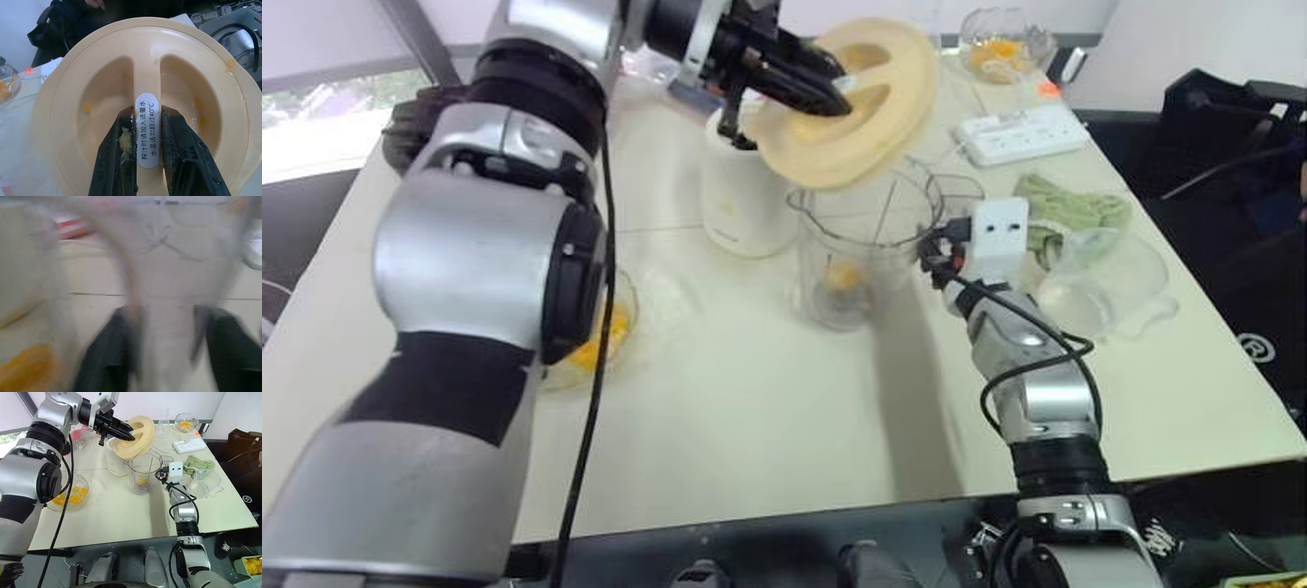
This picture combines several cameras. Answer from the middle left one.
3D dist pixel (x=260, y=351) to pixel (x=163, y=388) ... 3.8 inches
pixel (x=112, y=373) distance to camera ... 2.4 inches
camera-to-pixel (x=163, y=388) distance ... 5.6 inches
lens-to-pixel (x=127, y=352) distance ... 2.8 inches
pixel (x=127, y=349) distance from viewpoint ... 2.8 inches
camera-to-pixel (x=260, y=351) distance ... 2.5 inches
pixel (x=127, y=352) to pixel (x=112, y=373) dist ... 0.5 inches
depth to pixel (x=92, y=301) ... 8.0 inches
